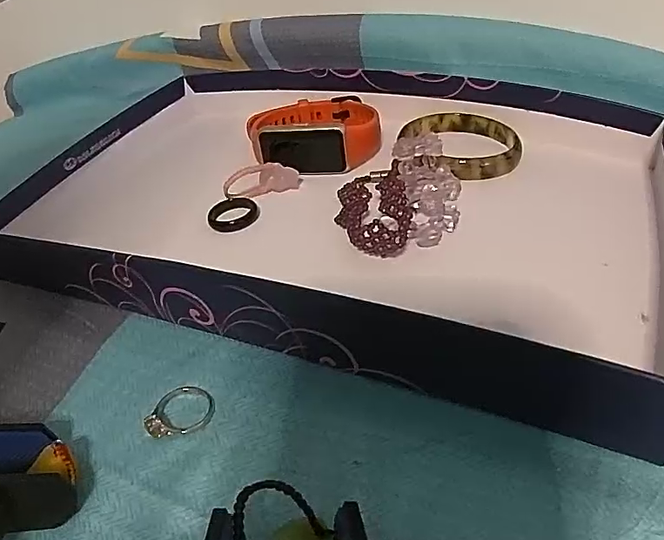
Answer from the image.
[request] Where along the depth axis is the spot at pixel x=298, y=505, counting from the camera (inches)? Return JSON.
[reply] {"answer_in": 4.9}
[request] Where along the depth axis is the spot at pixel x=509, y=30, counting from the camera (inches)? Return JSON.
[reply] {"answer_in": 12.6}
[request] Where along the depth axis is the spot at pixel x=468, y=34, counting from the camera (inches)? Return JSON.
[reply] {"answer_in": 13.0}
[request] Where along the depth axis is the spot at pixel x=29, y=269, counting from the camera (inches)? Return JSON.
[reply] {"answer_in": 8.4}
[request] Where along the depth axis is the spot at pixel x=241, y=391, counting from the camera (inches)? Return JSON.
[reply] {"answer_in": 6.2}
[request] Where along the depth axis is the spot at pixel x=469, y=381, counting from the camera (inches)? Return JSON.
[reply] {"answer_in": 5.3}
